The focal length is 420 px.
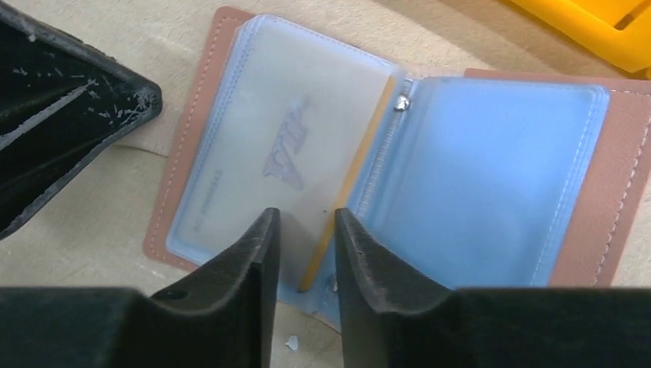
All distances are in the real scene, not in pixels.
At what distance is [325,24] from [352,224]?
84 mm

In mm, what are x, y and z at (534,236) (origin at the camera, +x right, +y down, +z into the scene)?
(56, 14, 113)

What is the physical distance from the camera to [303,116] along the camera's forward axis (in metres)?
0.15

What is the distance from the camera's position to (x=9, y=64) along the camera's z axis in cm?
9.9

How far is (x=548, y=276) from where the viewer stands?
0.362 ft

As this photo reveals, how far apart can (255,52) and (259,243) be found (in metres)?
0.08

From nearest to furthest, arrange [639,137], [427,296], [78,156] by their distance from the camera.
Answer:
[427,296]
[639,137]
[78,156]

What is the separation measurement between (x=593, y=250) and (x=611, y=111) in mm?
35

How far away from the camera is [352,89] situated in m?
0.15

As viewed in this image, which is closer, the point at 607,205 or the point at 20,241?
the point at 607,205

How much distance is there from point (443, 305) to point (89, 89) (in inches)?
4.86

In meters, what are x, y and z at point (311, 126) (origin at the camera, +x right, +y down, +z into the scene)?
(-0.005, -0.021, 0.152)

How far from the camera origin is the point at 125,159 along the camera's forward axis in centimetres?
16.5

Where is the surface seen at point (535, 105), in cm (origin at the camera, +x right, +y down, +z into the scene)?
(5.8, -2.2, 11.6)

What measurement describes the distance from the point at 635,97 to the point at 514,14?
70mm

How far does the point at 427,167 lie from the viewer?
0.14m

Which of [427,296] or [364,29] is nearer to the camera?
[427,296]

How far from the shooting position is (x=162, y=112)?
0.539 ft

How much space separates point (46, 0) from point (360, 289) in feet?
0.58

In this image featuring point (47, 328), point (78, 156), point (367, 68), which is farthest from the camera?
point (367, 68)

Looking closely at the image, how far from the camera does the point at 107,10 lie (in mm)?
165

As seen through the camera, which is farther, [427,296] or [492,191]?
[492,191]

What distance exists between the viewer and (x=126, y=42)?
6.48 inches
